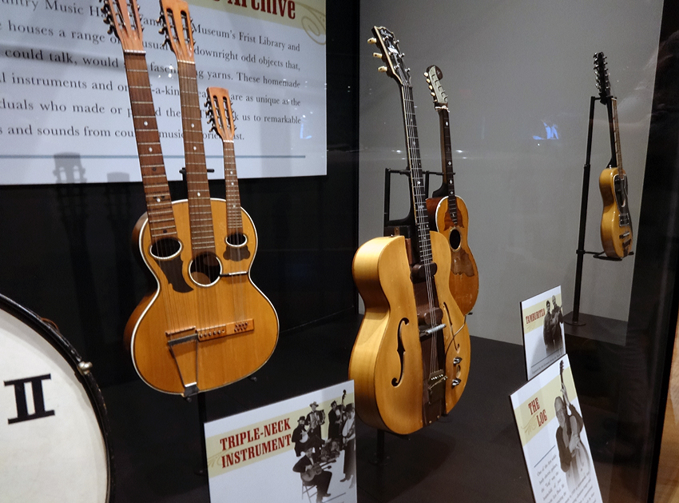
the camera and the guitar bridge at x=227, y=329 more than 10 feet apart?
No.
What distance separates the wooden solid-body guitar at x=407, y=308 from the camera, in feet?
Roughly 4.9 feet.
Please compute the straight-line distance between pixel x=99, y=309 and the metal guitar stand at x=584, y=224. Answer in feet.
Roughly 5.6 feet.
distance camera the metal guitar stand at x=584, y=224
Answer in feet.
Roughly 6.9 feet.
